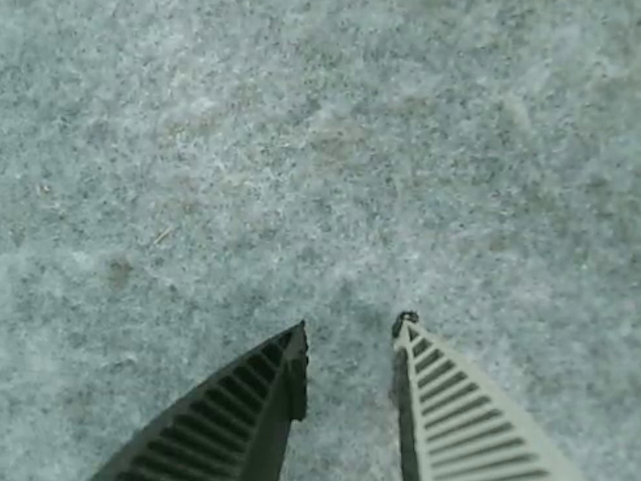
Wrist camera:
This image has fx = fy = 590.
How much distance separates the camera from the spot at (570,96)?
12.8 cm
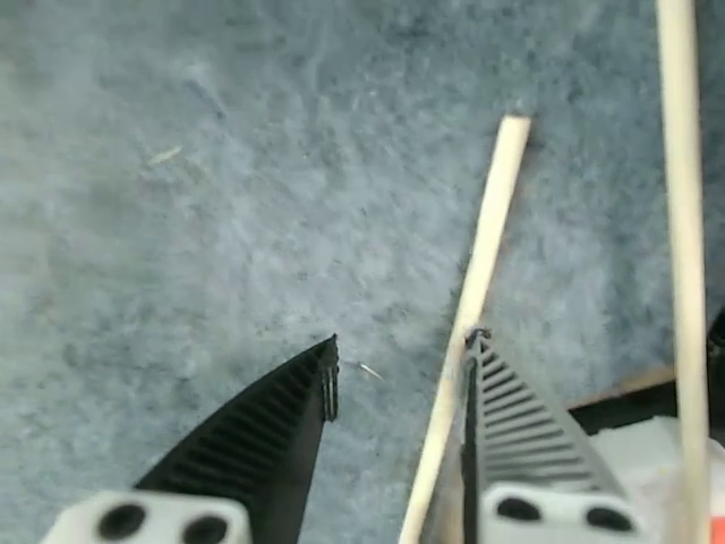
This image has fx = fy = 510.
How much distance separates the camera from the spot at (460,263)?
11.8 cm
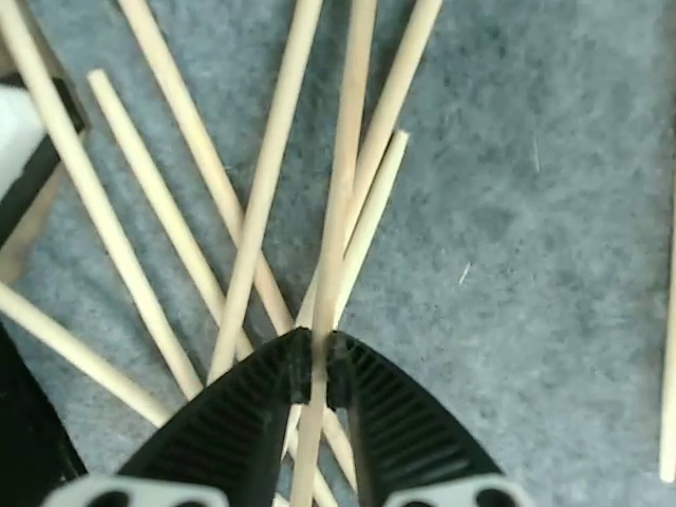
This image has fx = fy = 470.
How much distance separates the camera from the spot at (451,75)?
12.2 cm
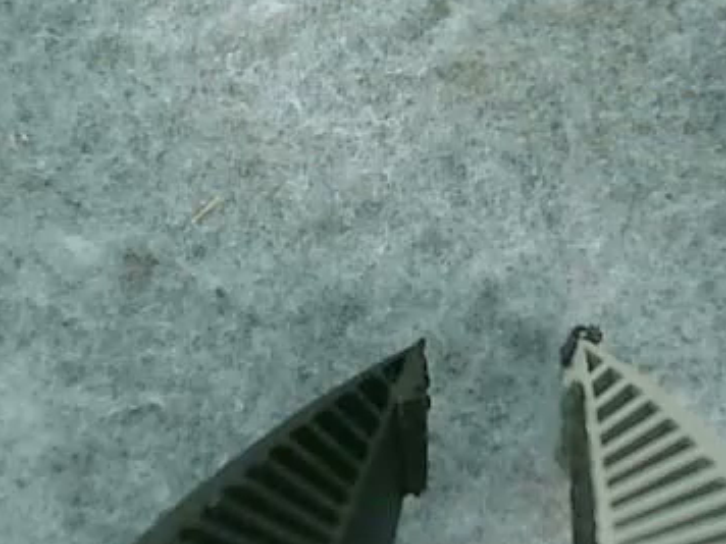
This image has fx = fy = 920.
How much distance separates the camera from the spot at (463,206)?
13.1 cm
